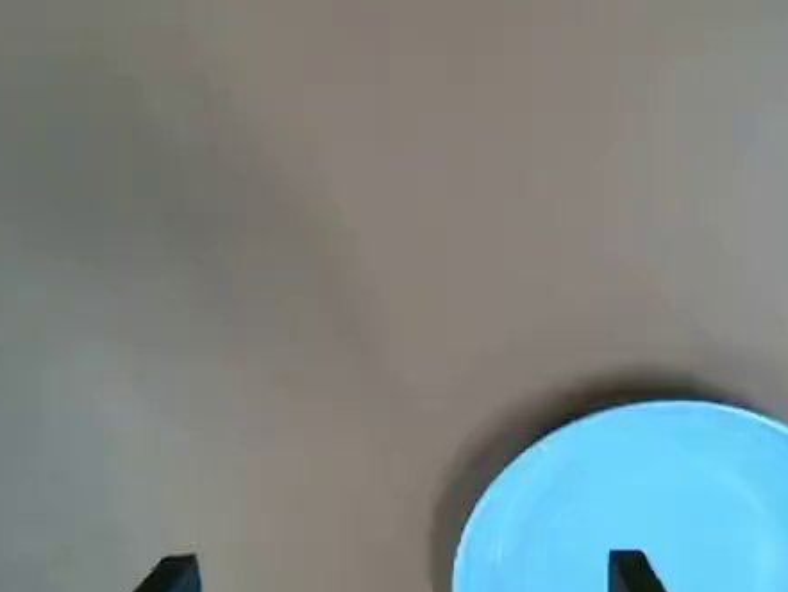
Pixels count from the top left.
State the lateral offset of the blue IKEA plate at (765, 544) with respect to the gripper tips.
Right: 16.0 centimeters

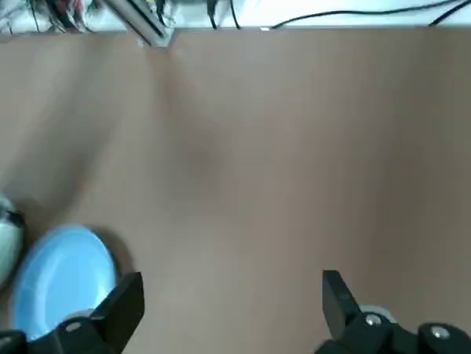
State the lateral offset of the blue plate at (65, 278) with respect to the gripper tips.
Left: 28.2 centimeters

